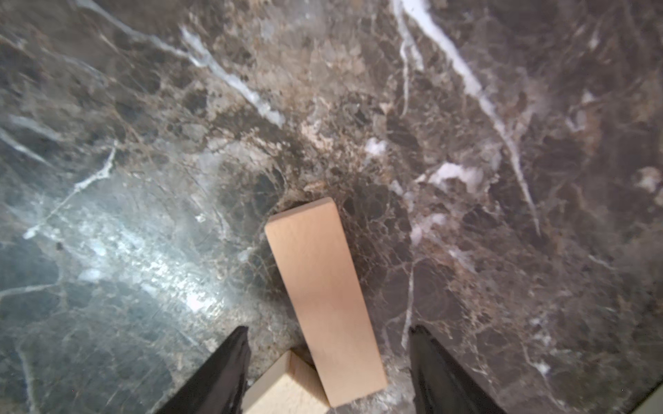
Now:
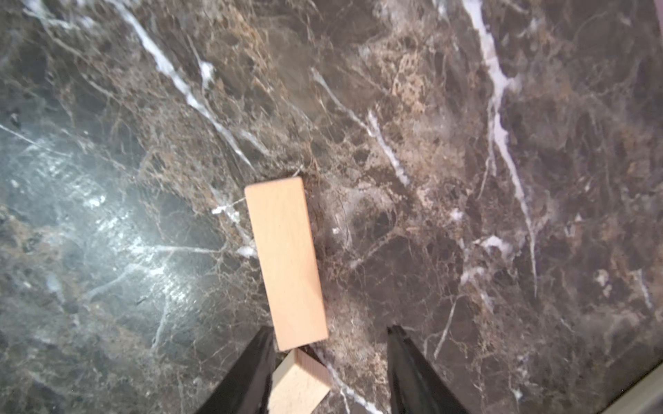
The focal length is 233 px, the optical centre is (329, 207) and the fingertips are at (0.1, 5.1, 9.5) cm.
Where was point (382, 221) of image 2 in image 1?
[263, 187]
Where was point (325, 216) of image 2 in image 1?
[178, 202]
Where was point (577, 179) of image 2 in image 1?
[573, 33]
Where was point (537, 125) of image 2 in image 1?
out of view
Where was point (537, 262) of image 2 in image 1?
[530, 184]
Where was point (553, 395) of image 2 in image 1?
[600, 359]
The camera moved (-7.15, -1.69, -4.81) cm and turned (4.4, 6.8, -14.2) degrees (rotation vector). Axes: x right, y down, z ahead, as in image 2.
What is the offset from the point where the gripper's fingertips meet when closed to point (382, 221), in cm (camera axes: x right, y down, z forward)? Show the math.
Match in image 1: (263, 187)
Lens distortion: small
Corrected for the turn = (263, 187) rotated by (-4.4, -6.8, 14.2) degrees = (238, 185)
Disparity in x = 238 - 382 = -144 px
Pixels from centre = 238 - 329 = -91 px
Depth = (focal length * move right - pixels from centre * move ahead) / disparity = (233 * (-7.15) - (-91) * (-4.81)) / (-144) = (-1665.95 - 437.71) / (-144) = -2103.66 / (-144) = 14.6 cm
Right of the camera = (x - centre x) * depth / focal length = (382 - 329) * 14.6 / 233 = 3.3 cm
Down from the camera = (y - centre y) * depth / focal length = (221 - 207) * 14.6 / 233 = 0.9 cm
Offset = (right, down, depth) - fingertips = (3.3, 0.9, 14.6) - (0.1, 5.1, 9.5) = (3.2, -4.2, 5.1) cm
Would closing now pinch that exact spot? no
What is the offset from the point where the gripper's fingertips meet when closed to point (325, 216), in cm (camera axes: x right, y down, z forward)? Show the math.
Match in image 1: (178, 202)
Lens distortion: small
Corrected for the turn = (178, 202) rotated by (-4.4, -6.8, 14.2) degrees = (141, 176)
Disparity in x = 141 - 325 = -184 px
Pixels from centre = 141 - 329 = -188 px
Depth = (focal length * move right - pixels from centre * move ahead) / disparity = (233 * (-7.15) - (-188) * (-4.81)) / (-184) = (-1665.95 - 904.28) / (-184) = -2570.23 / (-184) = 14.0 cm
Right of the camera = (x - centre x) * depth / focal length = (325 - 329) * 14.0 / 233 = -0.2 cm
Down from the camera = (y - centre y) * depth / focal length = (216 - 207) * 14.0 / 233 = 0.5 cm
Offset = (right, down, depth) - fingertips = (-0.2, 0.5, 14.0) - (0.1, 5.1, 9.5) = (-0.3, -4.6, 4.5) cm
Would closing now pinch that exact spot? no
